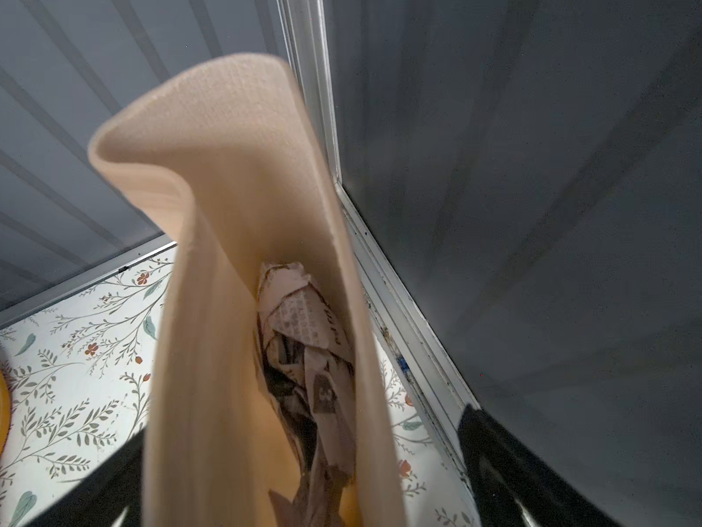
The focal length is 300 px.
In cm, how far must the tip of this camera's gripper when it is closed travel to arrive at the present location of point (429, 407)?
23.6

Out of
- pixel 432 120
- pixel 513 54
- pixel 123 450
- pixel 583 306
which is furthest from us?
pixel 432 120

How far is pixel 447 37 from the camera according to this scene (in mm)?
149

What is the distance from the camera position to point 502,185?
15.9 centimetres

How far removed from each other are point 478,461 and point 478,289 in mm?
150

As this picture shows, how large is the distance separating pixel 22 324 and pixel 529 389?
56.1cm

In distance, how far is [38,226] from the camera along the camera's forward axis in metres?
0.32

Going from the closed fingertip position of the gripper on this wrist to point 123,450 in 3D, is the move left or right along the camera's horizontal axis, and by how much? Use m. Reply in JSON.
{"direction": "left", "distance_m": 0.049}

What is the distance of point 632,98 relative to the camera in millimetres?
96

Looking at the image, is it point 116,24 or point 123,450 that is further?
point 116,24

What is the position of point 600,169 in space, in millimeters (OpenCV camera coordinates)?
(88, -31, 113)

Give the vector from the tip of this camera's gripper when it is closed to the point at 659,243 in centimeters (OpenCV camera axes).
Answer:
(11.0, -5.5, 1.2)

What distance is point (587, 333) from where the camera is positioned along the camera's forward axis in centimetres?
15.1

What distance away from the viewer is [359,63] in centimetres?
24.2

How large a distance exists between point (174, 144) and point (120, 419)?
33.8cm

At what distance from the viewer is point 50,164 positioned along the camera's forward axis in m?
0.28

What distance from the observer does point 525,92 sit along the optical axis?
0.410 ft

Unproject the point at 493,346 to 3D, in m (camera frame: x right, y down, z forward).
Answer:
(0.109, 0.060, 0.241)

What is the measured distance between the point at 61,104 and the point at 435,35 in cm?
32.6

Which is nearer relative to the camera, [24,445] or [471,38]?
[471,38]

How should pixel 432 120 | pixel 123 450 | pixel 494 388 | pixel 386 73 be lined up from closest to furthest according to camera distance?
pixel 123 450
pixel 432 120
pixel 386 73
pixel 494 388

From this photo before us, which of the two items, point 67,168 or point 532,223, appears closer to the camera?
point 532,223

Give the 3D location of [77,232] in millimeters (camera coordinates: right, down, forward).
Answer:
(-350, -36, 348)

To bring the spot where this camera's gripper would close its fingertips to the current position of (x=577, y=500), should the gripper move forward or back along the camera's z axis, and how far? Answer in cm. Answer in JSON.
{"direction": "back", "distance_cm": 3.1}

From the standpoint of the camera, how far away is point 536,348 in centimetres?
19.1

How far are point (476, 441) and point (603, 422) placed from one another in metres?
0.12

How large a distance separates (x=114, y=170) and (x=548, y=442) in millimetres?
292
